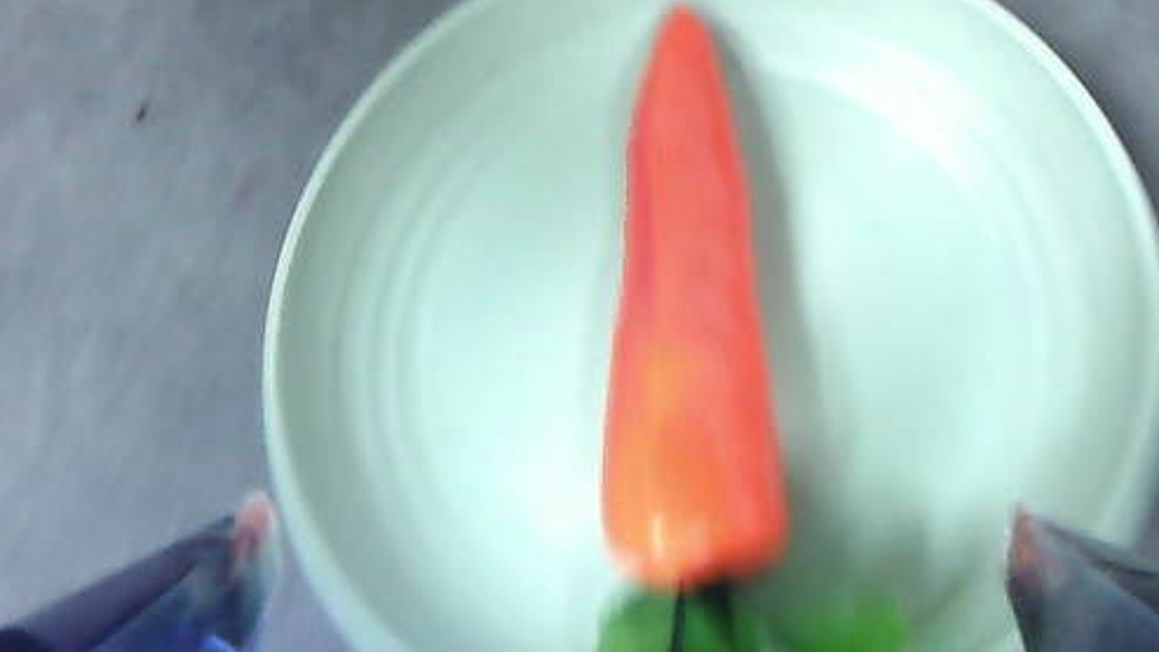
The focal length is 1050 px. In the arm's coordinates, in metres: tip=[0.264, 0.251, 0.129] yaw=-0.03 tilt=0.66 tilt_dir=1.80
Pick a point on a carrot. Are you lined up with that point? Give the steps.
Carrot: pixel (693, 491)
Spot straight below the gripper: (740, 573)
Offset right in the image ≈ -0.004 m
Offset up in the image ≈ 0.015 m
Image right, in the arm's axes = (cos(yaw), sin(yaw)) = (cos(-0.03), sin(-0.03)) = (1.000, -0.030)
Image up, in the arm's axes = (-sin(yaw), cos(yaw)) = (0.030, 1.000)
Move = offset right × image right + offset up × image up = -0.004 × (1.000, -0.030) + 0.015 × (0.030, 1.000) = (-0.004, 0.015) m
Goal = tip + move = (0.264, 0.251) + (-0.004, 0.015) = (0.260, 0.266) m
Distance to move = √((-0.004)² + 0.015²) = 0.016 m
Lined up (within 0.02 m)? 0.016 < 0.02, so yes
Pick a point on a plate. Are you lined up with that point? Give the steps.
Plate: pixel (965, 284)
Spot straight below the gripper: (740, 573)
Offset right in the image ≈ 0.053 m
Offset up in the image ≈ 0.065 m
Image right, in the arm's axes = (cos(yaw), sin(yaw)) = (cos(-0.03), sin(-0.03)) = (1.000, -0.030)
Image up, in the arm's axes = (-sin(yaw), cos(yaw)) = (0.030, 1.000)
Move = offset right × image right + offset up × image up = 0.053 × (1.000, -0.030) + 0.065 × (0.030, 1.000) = (0.055, 0.063) m
Goal = tip + move = (0.264, 0.251) + (0.055, 0.063) = (0.319, 0.314) m
Distance to move = √(0.055² + 0.063²) = 0.084 m
Lined up (within 0.02 m)? 0.084 ≥ 0.02, so no
